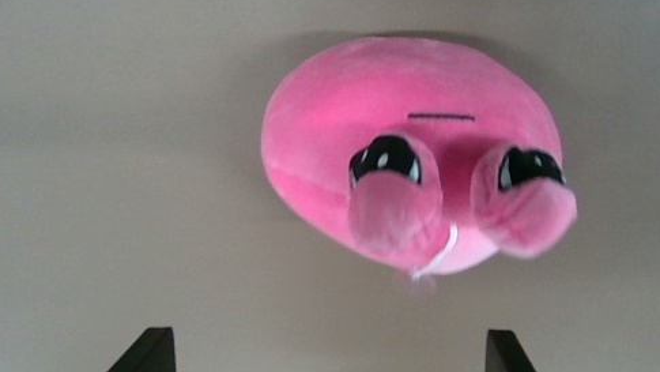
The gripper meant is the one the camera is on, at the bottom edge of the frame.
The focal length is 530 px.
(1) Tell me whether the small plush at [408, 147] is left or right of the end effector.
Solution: right
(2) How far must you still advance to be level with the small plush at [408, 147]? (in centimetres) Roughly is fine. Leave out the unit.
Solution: 9
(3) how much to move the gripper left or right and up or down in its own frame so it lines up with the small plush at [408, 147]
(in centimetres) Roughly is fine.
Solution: right by 3 / up by 6
